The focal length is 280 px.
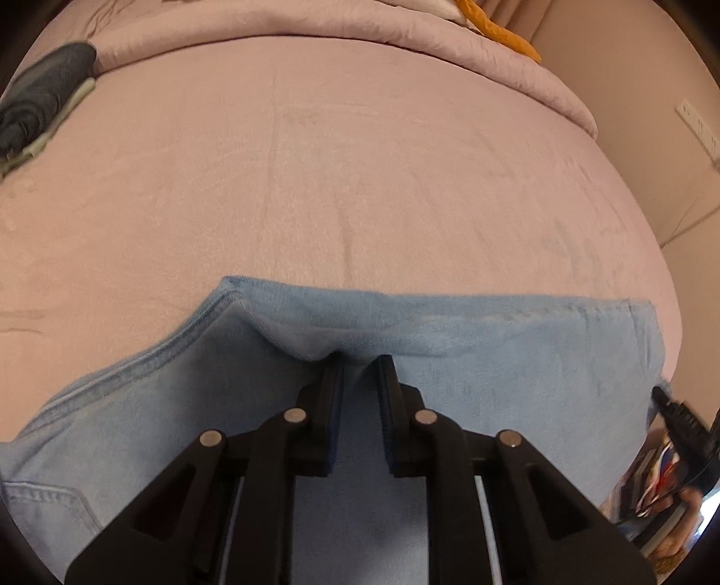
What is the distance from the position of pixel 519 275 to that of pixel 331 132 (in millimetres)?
170

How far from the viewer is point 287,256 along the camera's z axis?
0.131 meters

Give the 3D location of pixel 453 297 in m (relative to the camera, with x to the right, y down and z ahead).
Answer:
(0.050, 0.001, 0.145)

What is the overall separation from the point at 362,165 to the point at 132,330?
0.551 ft

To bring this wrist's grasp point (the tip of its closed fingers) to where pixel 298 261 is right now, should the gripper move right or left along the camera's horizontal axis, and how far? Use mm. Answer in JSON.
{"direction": "left", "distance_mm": 31}

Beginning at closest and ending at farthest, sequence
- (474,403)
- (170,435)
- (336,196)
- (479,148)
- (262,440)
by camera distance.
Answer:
(262,440) → (170,435) → (474,403) → (336,196) → (479,148)

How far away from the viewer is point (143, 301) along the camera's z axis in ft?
0.339

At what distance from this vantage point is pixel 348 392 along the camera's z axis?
0.116 m

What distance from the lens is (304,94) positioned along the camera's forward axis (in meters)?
0.200

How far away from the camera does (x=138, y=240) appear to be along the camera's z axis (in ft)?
0.373

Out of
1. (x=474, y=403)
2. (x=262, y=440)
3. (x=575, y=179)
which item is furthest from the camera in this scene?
(x=575, y=179)

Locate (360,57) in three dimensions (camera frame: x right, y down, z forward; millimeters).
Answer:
(-1, -321, 270)

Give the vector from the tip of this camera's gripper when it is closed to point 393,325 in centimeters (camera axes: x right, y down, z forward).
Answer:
(1.6, -2.0, 0.3)

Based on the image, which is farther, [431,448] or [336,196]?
[336,196]

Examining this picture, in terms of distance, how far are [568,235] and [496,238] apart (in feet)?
0.384

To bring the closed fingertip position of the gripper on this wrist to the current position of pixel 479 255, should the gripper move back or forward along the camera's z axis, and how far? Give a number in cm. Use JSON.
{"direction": "forward", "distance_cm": 3.3}

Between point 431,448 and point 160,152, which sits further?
point 160,152

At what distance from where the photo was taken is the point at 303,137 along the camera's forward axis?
0.173 m

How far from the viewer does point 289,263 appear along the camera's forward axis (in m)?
0.130

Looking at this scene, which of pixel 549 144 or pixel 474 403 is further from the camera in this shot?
pixel 549 144

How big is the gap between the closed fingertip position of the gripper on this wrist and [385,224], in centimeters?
8.0

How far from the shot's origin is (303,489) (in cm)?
9.5

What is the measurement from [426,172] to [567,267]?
14.7 cm

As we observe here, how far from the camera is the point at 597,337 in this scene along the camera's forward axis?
168 mm

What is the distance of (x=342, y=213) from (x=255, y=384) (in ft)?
0.331

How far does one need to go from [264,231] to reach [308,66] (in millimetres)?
247

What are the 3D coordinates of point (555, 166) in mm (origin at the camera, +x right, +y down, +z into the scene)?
(263, -174, 276)
